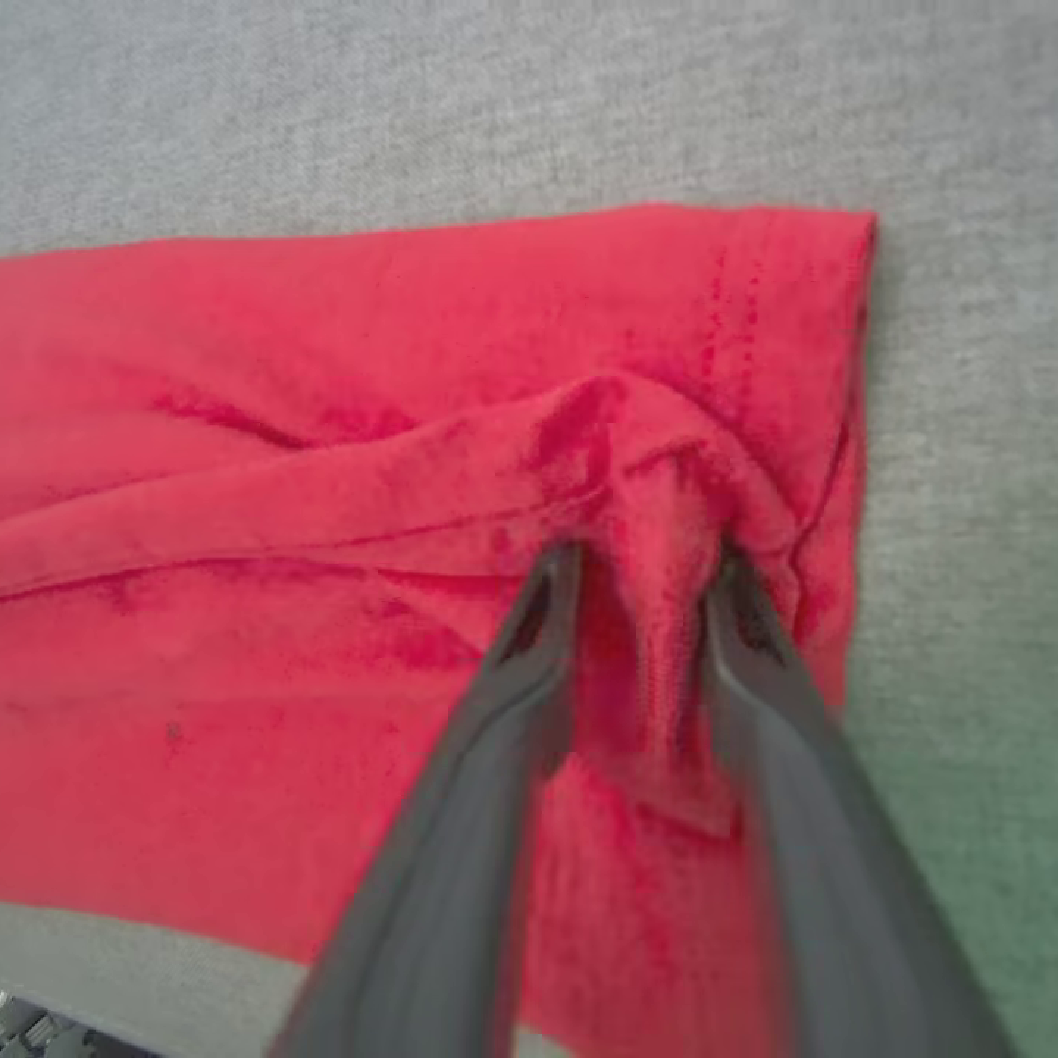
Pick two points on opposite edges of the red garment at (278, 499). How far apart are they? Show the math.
Real span ~ 12.8 cm
Edge pixels: (268, 950), (285, 239)
Span in the image = sqrt((285 - 268)**2 + (950 - 239)**2) = 711 px
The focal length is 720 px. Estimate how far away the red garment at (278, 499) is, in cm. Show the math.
Distance from the camera = focal length * real span / span in the image = 720 * 12.8 / 711 = 13.0 cm
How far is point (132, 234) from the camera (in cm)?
14.6
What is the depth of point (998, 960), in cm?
9.0
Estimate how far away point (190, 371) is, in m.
0.13
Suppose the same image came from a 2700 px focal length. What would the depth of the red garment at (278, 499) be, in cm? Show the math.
Distance from the camera = focal length * real span / span in the image = 2700 * 12.8 / 711 = 48.6 cm
